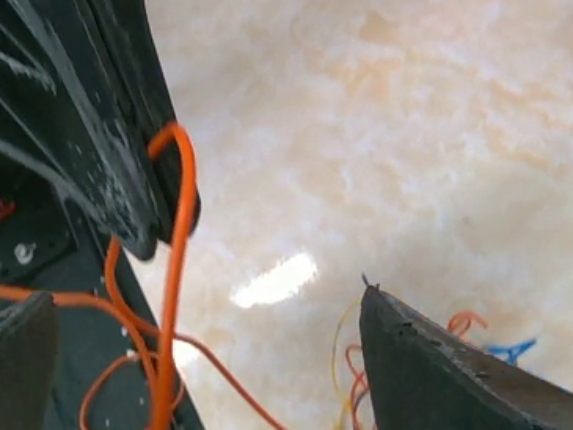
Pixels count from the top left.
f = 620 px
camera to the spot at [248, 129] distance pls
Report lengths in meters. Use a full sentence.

From the lens, the spot at [248, 129] is about 0.451 meters away.

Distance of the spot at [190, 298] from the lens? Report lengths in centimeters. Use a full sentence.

The distance between the lens and the spot at [190, 298] is 39.7 centimeters.

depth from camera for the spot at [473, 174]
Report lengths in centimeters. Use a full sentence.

In camera coordinates, the spot at [473, 174] has a depth of 39.2 centimeters.

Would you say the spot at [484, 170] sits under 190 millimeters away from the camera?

No

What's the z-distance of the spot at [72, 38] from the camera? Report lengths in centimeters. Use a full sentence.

From the viewpoint of this photo, the spot at [72, 38] is 10.3 centimeters away.

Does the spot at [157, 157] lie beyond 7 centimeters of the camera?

Yes

